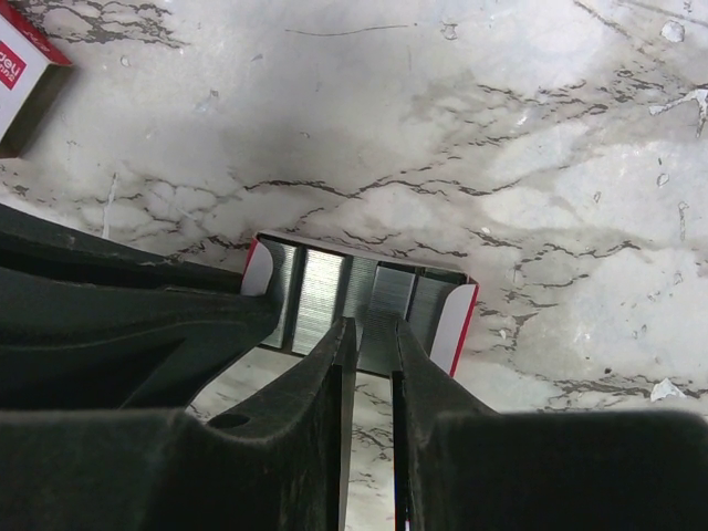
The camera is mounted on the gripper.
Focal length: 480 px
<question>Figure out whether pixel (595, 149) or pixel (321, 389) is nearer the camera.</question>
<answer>Going with pixel (321, 389).</answer>
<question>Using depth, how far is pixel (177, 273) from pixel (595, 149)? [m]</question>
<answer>About 0.123 m, straight-line.</answer>
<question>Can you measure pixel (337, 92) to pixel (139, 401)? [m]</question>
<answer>0.101 m</answer>
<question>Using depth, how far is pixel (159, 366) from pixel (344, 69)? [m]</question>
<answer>They're about 0.096 m apart.</answer>
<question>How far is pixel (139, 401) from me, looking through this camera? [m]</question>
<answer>That's 0.125 m.</answer>
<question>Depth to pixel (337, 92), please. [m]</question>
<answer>Approximately 0.144 m.</answer>
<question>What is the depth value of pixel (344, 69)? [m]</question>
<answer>Depth: 0.141 m.</answer>
